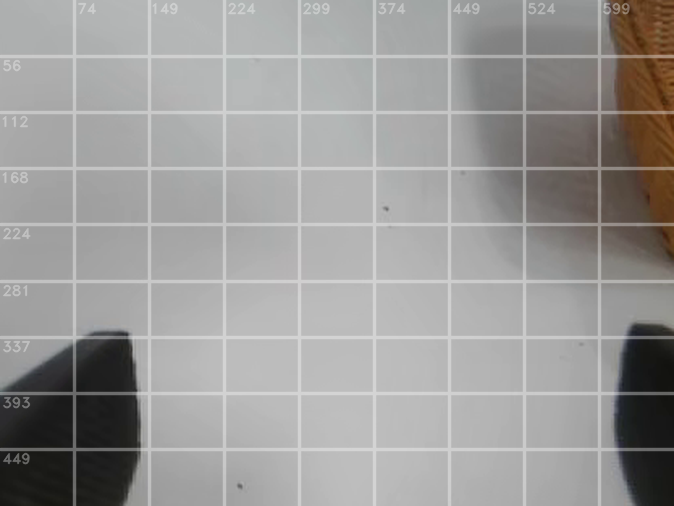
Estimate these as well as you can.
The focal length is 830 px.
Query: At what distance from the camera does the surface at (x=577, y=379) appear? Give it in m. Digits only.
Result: 0.401
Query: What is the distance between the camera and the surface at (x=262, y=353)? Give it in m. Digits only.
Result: 0.404
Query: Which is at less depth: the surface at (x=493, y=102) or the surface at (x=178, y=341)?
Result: surface at (x=178, y=341)
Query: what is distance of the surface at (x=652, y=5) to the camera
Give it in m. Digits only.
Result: 0.478
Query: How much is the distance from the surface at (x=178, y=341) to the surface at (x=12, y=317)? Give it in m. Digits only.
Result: 0.079
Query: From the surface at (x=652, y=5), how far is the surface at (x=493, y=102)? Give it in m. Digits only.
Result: 0.108
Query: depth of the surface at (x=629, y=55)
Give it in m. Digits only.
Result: 0.434
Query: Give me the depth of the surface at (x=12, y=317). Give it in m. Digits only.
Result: 0.410
